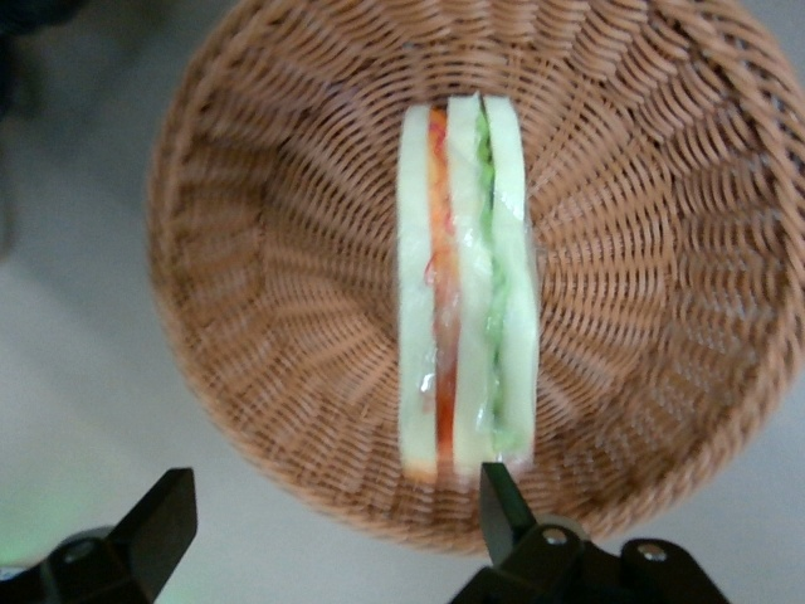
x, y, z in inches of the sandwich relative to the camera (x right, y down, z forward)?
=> [0.8, -0.3, 6.9]
